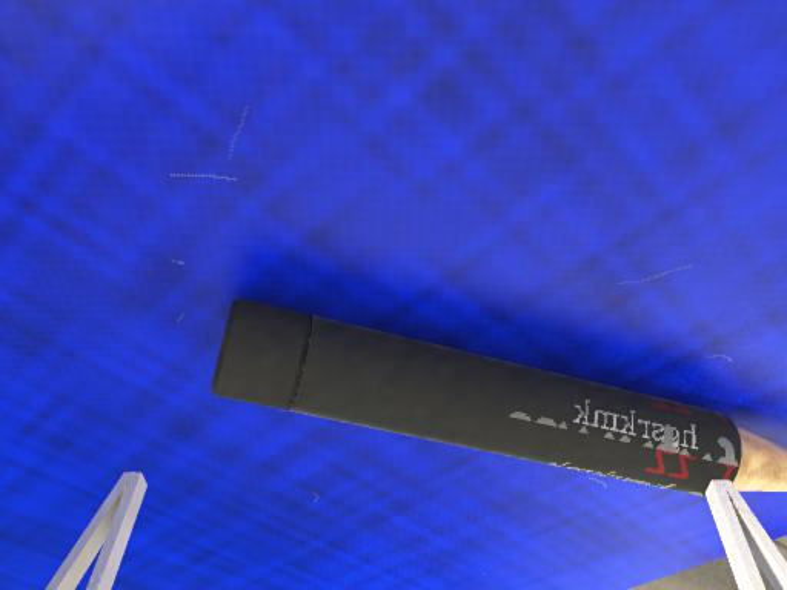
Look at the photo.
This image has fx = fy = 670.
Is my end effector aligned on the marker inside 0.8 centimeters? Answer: no
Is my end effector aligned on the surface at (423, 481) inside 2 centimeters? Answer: no
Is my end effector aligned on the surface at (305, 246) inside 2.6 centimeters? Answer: no
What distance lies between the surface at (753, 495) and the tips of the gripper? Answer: 9.7 centimeters
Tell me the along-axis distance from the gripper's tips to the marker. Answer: 0.7 centimeters
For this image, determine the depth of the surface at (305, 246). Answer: 11.7 centimeters
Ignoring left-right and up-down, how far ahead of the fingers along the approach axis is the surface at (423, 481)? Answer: 2.3 centimeters
